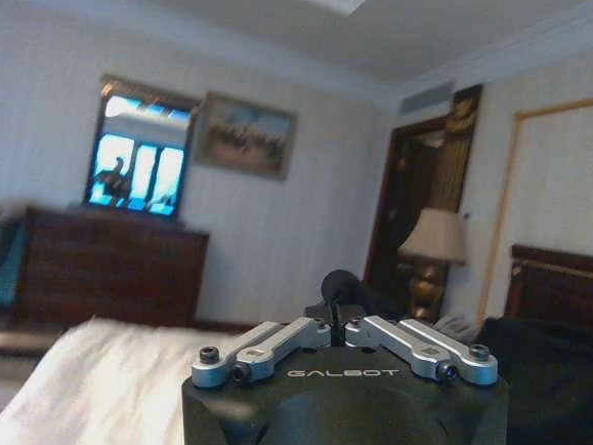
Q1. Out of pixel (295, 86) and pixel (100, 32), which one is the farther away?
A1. pixel (295, 86)

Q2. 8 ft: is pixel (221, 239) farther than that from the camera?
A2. Yes.

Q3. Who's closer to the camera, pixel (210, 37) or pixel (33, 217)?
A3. pixel (33, 217)

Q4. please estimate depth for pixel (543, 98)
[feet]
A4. 7.4

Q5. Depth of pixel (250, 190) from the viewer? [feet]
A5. 11.4

